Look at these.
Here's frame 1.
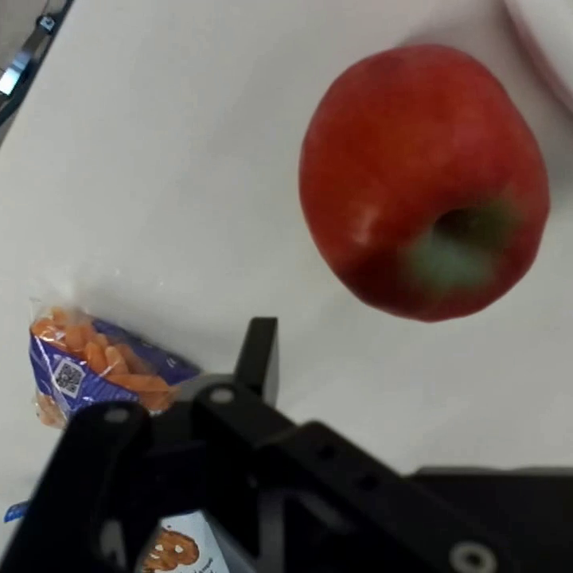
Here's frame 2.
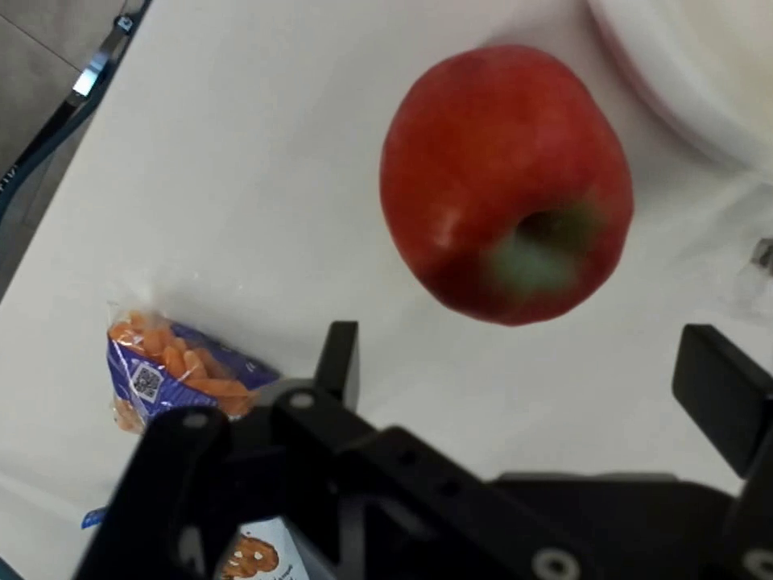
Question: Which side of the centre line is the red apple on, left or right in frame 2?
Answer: right

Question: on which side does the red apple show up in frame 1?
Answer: right

